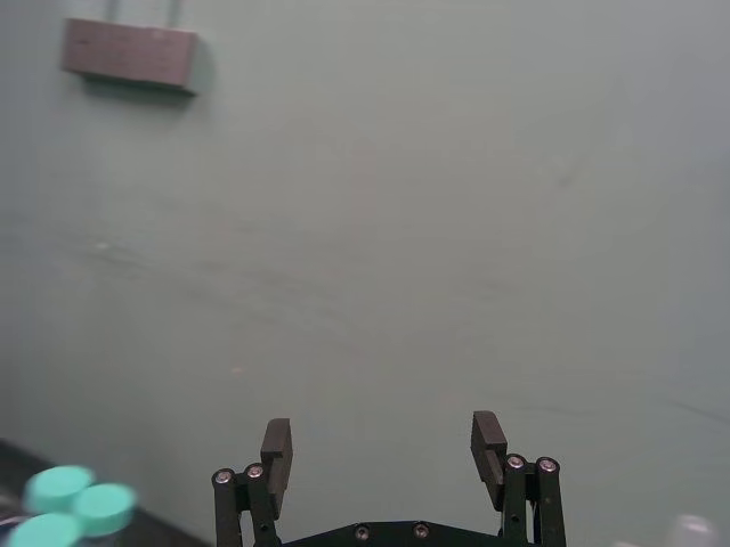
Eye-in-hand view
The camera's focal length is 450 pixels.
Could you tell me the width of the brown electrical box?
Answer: Approx. 93 mm.
